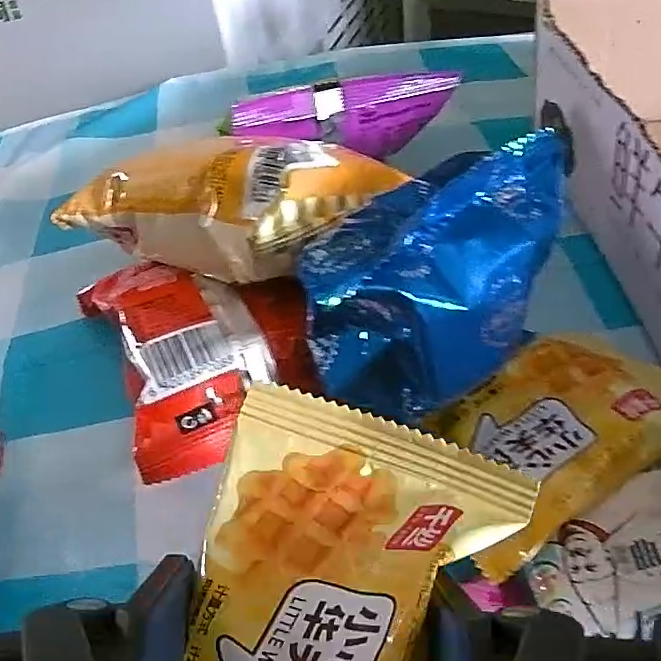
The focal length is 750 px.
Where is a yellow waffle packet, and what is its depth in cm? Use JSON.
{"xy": [339, 508], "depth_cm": 13.4}
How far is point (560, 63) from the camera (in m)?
0.27
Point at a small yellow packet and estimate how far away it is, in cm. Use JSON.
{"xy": [217, 206], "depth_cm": 22.5}
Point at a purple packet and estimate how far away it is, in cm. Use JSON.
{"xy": [373, 116], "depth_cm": 27.6}
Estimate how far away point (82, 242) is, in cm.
33.0
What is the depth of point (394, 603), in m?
0.12
